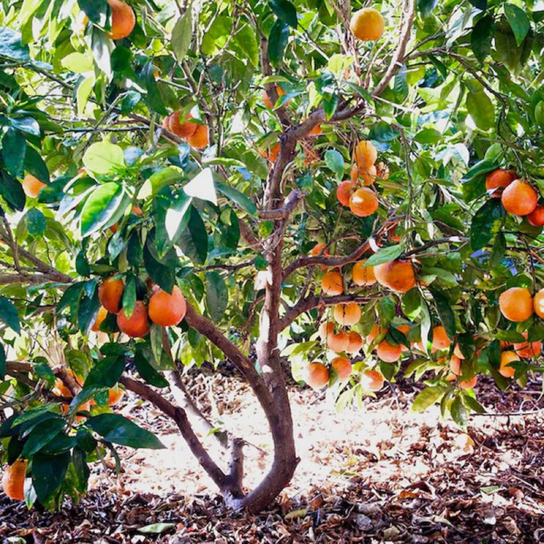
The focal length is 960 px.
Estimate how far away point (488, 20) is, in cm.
158.4
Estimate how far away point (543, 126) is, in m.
1.678
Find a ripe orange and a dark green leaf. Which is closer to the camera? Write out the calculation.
Ripe orange: at (396, 275), depth: about 167.3 cm
Dark green leaf: at (123, 431), depth: about 138.1 cm
Compare the depths: 138.1 < 167.3
Closer: dark green leaf
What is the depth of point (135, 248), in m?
1.417
